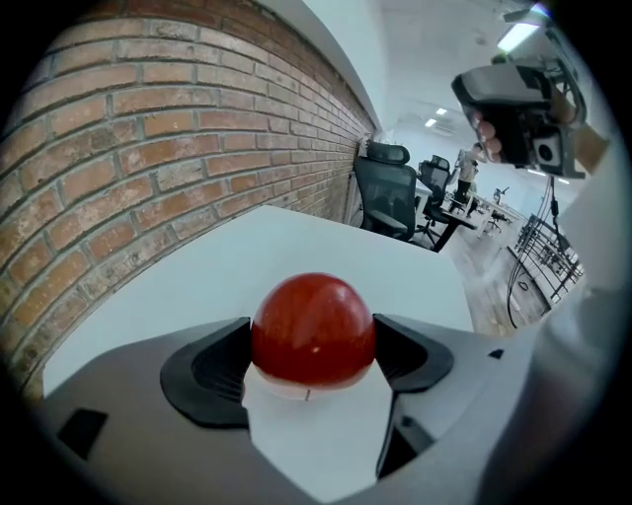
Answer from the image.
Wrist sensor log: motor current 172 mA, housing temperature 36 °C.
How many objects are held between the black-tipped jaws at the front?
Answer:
Just one
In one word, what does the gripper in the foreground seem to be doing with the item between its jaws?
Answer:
Grasping
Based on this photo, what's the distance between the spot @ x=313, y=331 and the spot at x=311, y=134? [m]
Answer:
Approx. 0.781 metres
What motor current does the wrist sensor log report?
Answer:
The motor current is 172 mA.
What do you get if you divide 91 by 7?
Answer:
Dividing 91 by 7 gives 13.
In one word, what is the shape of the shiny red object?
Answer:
Round
